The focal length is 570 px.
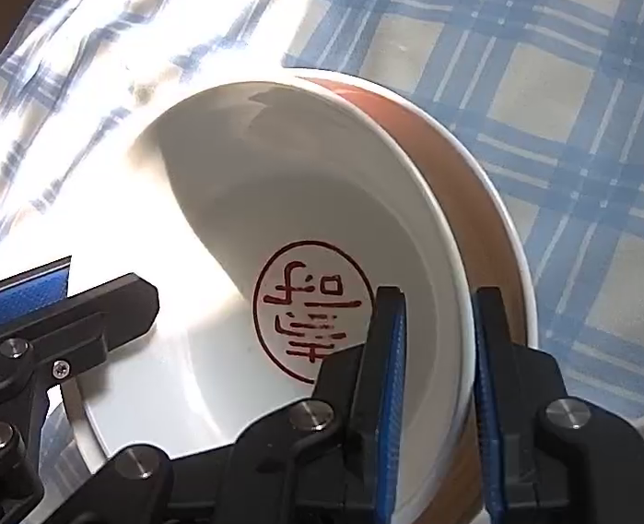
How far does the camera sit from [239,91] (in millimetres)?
141

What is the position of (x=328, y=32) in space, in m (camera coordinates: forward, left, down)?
(0.218, -0.001, -0.092)

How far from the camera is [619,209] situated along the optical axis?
0.150 metres

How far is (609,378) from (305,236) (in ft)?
0.313

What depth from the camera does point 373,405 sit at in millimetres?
89

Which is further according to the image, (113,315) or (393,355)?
(113,315)

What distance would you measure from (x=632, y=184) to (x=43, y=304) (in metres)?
0.175

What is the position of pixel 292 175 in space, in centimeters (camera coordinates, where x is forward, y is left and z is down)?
(15.7, 0.8, -2.4)

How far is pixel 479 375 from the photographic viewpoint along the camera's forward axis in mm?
98

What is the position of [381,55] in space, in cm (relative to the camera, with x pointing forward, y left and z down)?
(20.2, -2.1, -7.7)

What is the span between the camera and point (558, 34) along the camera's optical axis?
169 mm

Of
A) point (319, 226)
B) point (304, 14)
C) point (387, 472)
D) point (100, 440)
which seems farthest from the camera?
point (304, 14)

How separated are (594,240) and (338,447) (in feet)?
0.354

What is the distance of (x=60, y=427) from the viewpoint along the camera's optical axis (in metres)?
0.243

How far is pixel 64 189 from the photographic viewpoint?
0.914ft

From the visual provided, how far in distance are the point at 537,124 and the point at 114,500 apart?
0.158 metres

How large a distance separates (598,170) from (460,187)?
0.211 ft

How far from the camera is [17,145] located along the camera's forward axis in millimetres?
325

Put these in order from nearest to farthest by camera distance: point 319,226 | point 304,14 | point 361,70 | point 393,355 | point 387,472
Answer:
point 387,472
point 393,355
point 319,226
point 361,70
point 304,14

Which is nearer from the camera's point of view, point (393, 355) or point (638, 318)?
point (393, 355)

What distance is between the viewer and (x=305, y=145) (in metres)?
0.147

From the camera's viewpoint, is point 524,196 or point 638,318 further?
point 524,196

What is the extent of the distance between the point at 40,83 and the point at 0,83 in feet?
0.294
